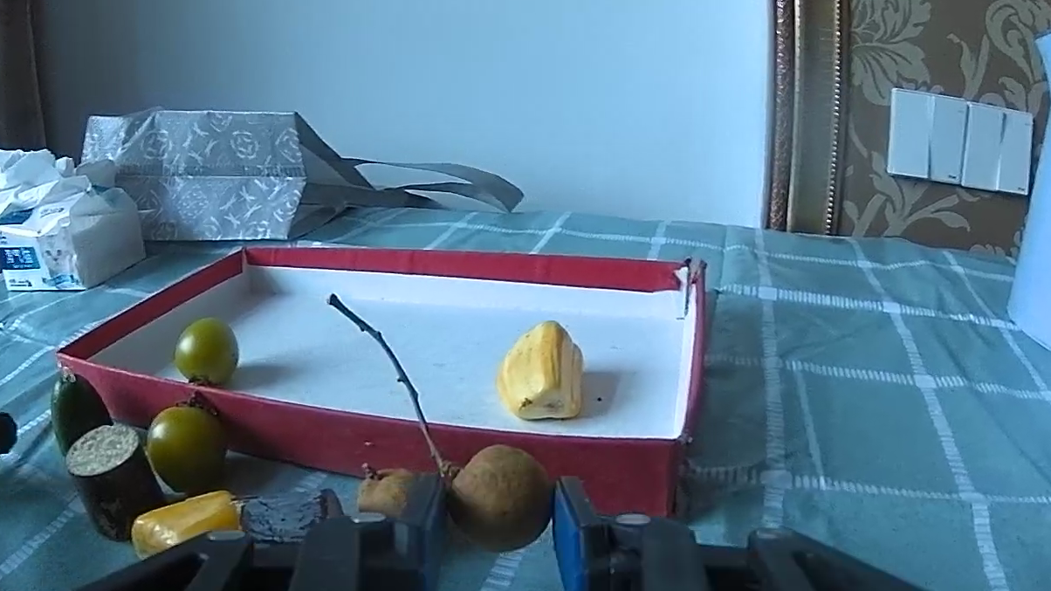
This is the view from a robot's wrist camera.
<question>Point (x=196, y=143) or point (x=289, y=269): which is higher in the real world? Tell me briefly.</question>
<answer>Point (x=196, y=143) is higher.</answer>
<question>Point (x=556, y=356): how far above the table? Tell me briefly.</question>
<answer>It's 2.7 cm up.</answer>
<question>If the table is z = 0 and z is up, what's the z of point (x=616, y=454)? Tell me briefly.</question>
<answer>Its height is 3.1 cm.</answer>
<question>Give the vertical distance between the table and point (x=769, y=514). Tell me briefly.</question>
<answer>It's 0.0 cm up.</answer>
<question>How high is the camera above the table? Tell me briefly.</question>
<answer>It's 15.9 cm up.</answer>
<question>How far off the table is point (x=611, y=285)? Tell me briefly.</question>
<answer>It's 1.8 cm up.</answer>
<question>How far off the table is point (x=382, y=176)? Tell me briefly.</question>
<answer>Its height is 3.5 cm.</answer>
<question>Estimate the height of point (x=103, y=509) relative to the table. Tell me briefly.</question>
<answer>It's 1.5 cm up.</answer>
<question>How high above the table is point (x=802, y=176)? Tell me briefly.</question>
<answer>It's 4.1 cm up.</answer>
